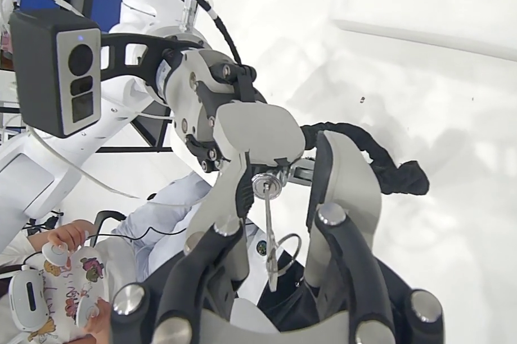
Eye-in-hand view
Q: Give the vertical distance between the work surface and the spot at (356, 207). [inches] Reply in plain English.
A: It's 11.3 inches up.
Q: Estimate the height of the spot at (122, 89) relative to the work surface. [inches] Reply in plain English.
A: Its height is 10.0 inches.
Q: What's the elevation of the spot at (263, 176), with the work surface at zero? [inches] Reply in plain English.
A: It's 10.4 inches up.
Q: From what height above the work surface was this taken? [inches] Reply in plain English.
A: The camera is at 14.9 inches.
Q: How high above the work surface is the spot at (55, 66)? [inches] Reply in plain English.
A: It's 13.5 inches up.
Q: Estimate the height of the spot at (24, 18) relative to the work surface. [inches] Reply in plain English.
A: It's 14.0 inches up.
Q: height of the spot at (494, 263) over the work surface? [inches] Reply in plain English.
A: Its height is 0.0 inches.
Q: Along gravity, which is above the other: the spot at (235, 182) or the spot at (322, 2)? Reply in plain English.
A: It's the spot at (235, 182).
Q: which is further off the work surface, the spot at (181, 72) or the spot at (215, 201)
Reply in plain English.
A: It's the spot at (215, 201).
